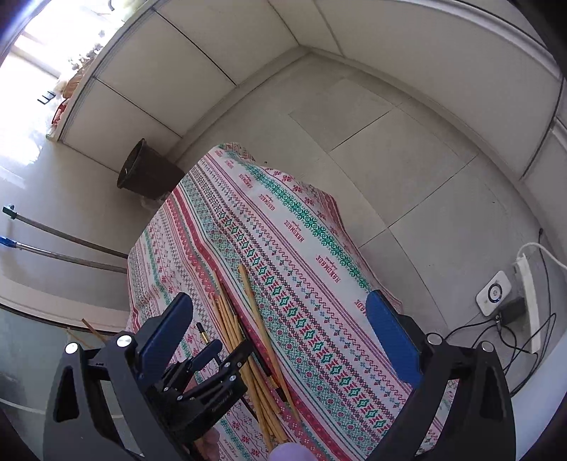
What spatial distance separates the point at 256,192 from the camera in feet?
1.141

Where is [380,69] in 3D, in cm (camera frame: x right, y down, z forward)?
(32.9, -53.7, 50.4)

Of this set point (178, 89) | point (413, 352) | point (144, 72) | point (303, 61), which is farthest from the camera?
point (303, 61)

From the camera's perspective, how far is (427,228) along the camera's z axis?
419mm

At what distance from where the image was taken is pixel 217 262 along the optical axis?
0.345 meters

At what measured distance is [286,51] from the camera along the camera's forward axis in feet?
2.696

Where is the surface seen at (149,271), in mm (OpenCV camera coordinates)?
(-308, 89, 446)

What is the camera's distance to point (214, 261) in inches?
13.74

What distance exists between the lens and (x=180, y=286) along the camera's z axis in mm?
378

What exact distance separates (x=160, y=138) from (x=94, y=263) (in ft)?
2.438

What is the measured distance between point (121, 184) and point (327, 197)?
928 mm

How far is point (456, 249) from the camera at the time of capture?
0.369m

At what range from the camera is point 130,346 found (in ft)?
0.192

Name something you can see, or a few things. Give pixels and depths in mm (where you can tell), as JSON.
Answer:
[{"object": "dark brown plastic bin", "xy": [141, 173], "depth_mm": 796}, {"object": "white power strip", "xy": [528, 301]}]

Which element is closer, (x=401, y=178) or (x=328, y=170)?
(x=401, y=178)

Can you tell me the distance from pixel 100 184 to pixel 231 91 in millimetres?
828

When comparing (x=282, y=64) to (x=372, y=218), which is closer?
(x=372, y=218)

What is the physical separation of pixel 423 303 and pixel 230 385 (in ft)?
1.376
